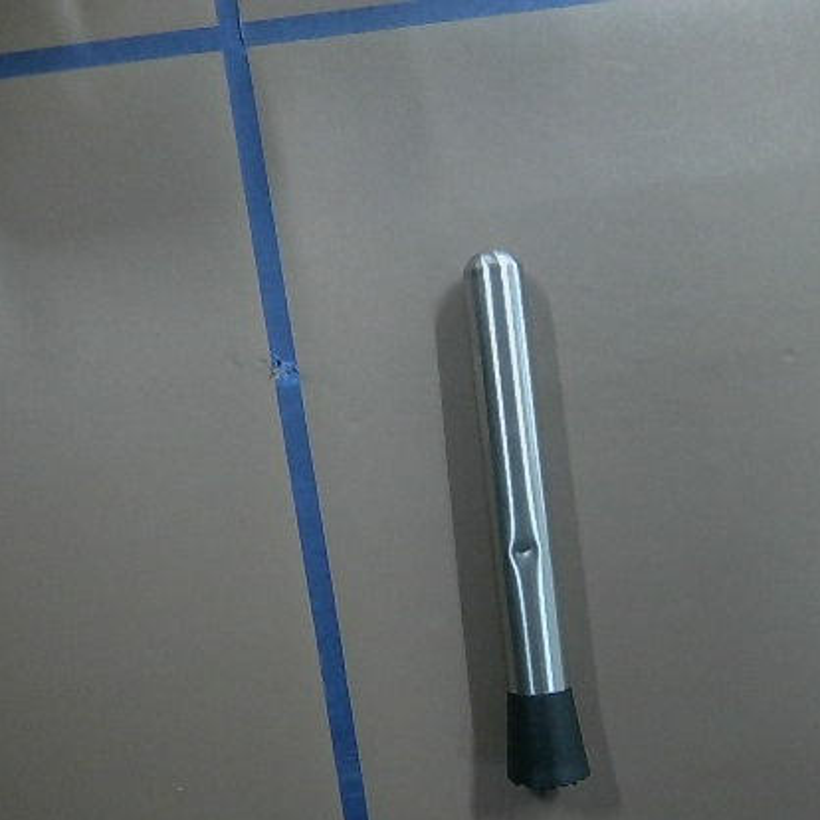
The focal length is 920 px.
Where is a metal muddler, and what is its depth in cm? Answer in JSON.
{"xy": [545, 743], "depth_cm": 35.3}
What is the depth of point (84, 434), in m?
0.36
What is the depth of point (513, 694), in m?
0.36
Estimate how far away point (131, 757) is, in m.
0.36
